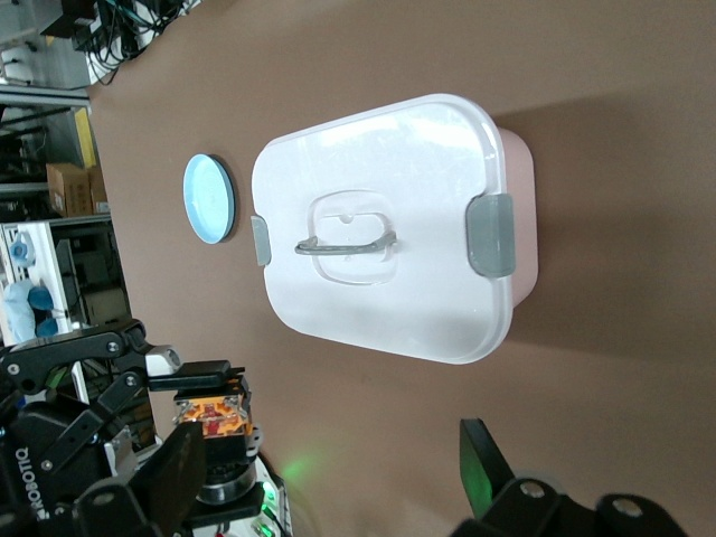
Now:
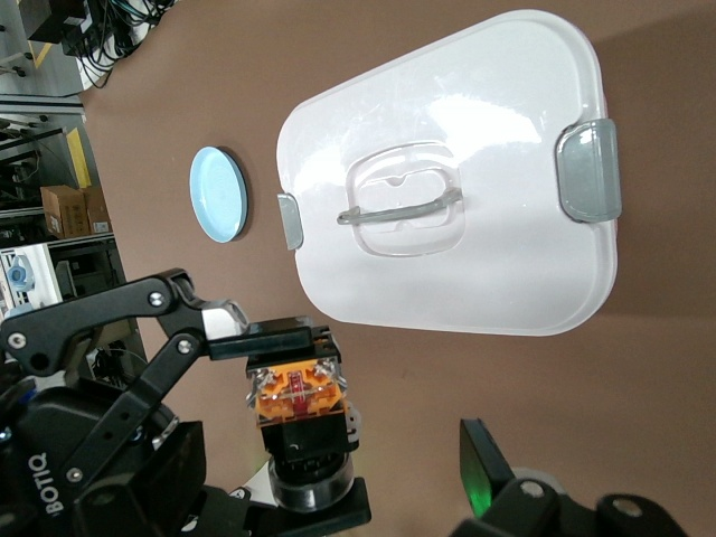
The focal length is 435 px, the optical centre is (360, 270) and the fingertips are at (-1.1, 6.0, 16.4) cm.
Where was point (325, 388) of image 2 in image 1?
[231, 416]
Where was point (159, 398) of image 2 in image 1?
[111, 415]
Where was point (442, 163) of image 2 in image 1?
[383, 209]
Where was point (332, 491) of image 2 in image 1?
[237, 489]
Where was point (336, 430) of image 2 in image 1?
[236, 447]
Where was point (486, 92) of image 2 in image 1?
[416, 157]
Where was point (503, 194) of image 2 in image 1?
[427, 243]
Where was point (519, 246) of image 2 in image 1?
[438, 288]
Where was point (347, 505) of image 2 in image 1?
[246, 500]
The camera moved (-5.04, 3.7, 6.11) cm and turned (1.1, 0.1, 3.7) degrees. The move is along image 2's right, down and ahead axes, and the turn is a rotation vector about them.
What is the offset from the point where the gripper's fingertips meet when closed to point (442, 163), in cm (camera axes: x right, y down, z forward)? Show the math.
In image 1: (383, 209)
Lens distortion: small
With the camera's turn undone = (383, 209) rotated by (-1.1, -0.1, -3.7) degrees = (378, 216)
Parallax in x = 378 - 442 = -64 px
Pixels from centre = 378 - 360 = 18 px
Depth = (focal length * move right - pixels from centre * move ahead) / parallax = (435 * (-5.04) - 18 * 6.11) / (-64) = (-2192.4 - 109.98) / (-64) = -2302.38 / (-64) = 36.0 cm
Right of the camera = (x - centre x) * depth / focal length = (442 - 360) * 36.0 / 435 = 6.8 cm
Down from the camera = (y - centre y) * depth / focal length = (163 - 270) * 36.0 / 435 = -8.9 cm
Offset = (right, down, depth) - fingertips = (6.8, -8.9, 36.0) - (-1.1, 6.0, 16.4) = (7.9, -14.9, 19.6) cm
Between the fingers? no
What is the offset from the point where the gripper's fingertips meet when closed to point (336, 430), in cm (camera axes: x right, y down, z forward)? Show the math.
In image 1: (236, 447)
Lens distortion: small
With the camera's turn undone = (236, 447) rotated by (-1.1, -0.1, -3.7) degrees = (246, 465)
Parallax in x = 246 - 336 = -90 px
Pixels from centre = 246 - 360 = -114 px
Depth = (focal length * move right - pixels from centre * move ahead) / parallax = (435 * (-5.04) - (-114) * 6.11) / (-90) = (-2192.4 - (-696.54)) / (-90) = -1495.86 / (-90) = 16.6 cm
Right of the camera = (x - centre x) * depth / focal length = (336 - 360) * 16.6 / 435 = -0.9 cm
Down from the camera = (y - centre y) * depth / focal length = (430 - 270) * 16.6 / 435 = 6.1 cm
Offset = (right, down, depth) - fingertips = (-0.9, 6.1, 16.6) - (-1.1, 6.0, 16.4) = (0.2, 0.1, 0.2) cm
Between the fingers? yes
